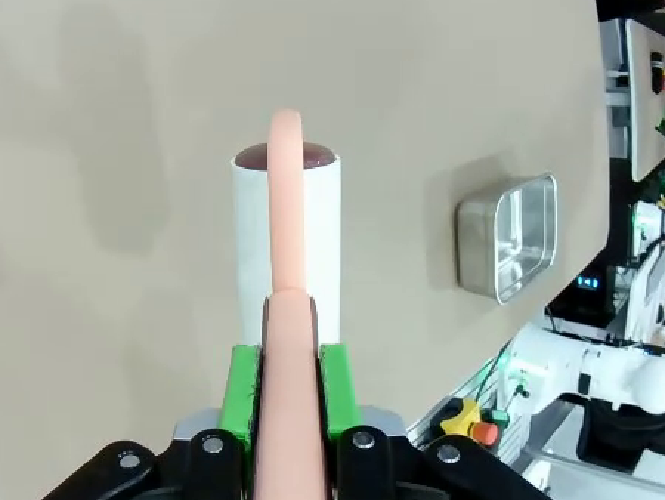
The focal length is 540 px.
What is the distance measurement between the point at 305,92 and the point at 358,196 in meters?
0.106

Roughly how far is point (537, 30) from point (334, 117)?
46.9 cm

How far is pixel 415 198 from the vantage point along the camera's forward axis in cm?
52.9

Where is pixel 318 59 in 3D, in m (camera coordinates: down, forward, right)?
(-0.152, 0.413, -0.010)

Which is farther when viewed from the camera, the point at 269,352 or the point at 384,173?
the point at 384,173

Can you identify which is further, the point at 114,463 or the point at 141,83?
the point at 141,83

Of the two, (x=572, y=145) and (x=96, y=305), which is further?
(x=572, y=145)

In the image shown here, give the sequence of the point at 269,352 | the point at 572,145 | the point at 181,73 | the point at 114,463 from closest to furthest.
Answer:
the point at 114,463, the point at 269,352, the point at 181,73, the point at 572,145

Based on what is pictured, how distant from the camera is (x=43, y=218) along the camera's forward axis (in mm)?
277

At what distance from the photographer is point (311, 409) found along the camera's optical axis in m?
0.122

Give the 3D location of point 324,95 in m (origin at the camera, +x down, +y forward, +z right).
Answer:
(-0.125, 0.422, -0.005)

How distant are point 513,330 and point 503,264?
13.0 cm

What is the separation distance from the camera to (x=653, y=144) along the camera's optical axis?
198.1cm

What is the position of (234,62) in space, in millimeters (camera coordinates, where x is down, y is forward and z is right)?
(-131, 357, -68)

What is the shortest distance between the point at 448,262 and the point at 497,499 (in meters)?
0.510

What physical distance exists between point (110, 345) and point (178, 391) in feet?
0.214

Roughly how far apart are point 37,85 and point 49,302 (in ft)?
0.418

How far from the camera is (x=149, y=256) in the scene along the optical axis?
33.0 centimetres

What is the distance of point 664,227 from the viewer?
184.6 centimetres

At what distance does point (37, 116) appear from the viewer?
26.4 centimetres

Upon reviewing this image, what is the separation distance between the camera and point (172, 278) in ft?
1.132

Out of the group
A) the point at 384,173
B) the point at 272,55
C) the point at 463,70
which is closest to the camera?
the point at 272,55

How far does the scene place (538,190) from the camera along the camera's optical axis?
26.36 inches
